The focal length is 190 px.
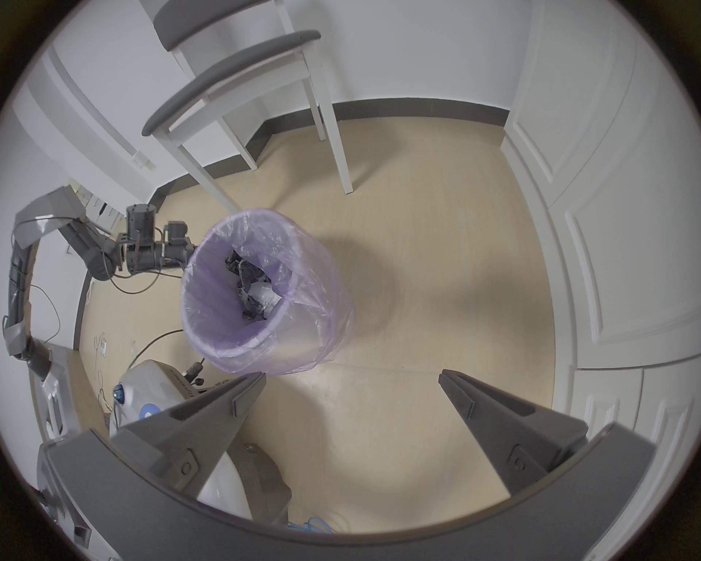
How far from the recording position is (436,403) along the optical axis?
0.341 metres

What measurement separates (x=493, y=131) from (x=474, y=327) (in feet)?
2.870

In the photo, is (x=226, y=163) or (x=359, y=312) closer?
(x=359, y=312)

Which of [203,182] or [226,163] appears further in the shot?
[226,163]

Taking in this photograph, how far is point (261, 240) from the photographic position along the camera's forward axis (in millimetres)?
294

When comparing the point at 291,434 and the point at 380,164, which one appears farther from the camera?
the point at 380,164

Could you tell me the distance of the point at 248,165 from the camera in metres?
0.698

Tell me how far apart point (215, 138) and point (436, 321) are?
1.016 metres

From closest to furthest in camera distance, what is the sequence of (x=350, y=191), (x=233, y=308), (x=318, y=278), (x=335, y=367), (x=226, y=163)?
(x=318, y=278), (x=233, y=308), (x=335, y=367), (x=350, y=191), (x=226, y=163)

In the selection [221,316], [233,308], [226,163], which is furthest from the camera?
[226,163]

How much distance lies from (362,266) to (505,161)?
0.695 metres

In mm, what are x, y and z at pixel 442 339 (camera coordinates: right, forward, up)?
(204, 384, -129)

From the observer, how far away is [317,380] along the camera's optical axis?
402mm

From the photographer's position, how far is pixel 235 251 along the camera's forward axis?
1.101 ft

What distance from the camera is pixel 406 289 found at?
43.5cm

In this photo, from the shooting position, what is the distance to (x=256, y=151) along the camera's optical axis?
0.719 m

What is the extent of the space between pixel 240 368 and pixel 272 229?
200 mm

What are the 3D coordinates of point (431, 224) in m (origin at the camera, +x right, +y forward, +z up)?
(0.220, 0.478, 0.152)

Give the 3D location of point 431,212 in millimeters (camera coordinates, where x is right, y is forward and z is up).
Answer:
(227, 490, 191)

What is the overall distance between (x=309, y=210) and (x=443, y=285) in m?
0.444

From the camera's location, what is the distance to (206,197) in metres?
0.732

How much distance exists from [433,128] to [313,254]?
2.677 feet

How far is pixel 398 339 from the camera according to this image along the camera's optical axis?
402mm
